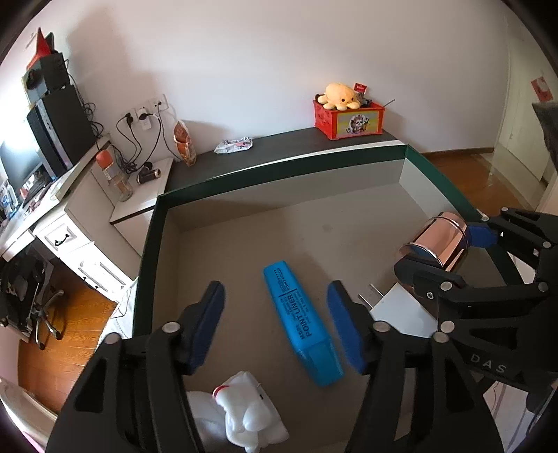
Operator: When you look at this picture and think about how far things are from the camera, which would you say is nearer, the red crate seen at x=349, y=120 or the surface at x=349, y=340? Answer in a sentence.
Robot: Comparing how far the red crate seen at x=349, y=120 and the surface at x=349, y=340 are from the camera, the nearer is the surface at x=349, y=340.
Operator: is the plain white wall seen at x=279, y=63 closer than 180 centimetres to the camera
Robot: yep
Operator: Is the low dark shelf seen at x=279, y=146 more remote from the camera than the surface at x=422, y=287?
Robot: yep
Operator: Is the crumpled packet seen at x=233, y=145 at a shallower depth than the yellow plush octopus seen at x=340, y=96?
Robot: nope
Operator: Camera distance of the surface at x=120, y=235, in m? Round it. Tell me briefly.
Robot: The depth of the surface at x=120, y=235 is 0.82 metres.
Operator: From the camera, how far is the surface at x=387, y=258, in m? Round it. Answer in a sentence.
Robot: From the lens, the surface at x=387, y=258 is about 0.17 metres away.
